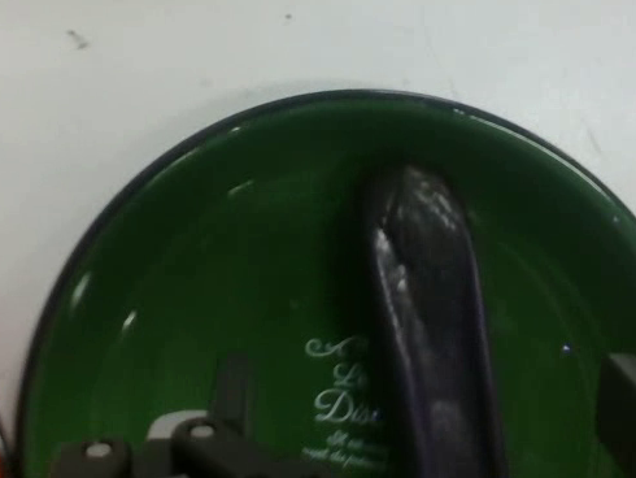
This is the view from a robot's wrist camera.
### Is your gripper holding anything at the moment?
No, my gripper is open and doesn't appear to be holding anything.

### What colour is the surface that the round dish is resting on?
The surface under the dish is white.

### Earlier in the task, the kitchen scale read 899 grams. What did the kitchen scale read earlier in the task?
The kitchen scale read 899 grams.

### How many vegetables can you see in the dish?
There is one vegetable in the dish.

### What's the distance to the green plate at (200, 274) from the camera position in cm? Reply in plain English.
About 28.5 centimeters.

